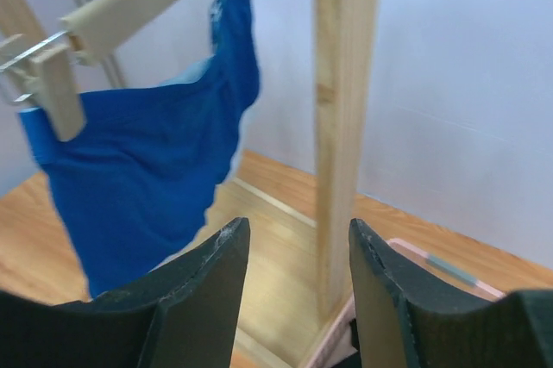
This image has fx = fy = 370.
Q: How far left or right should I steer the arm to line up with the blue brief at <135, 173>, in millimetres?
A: left by 133
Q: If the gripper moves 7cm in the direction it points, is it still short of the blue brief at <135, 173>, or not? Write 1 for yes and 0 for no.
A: 1
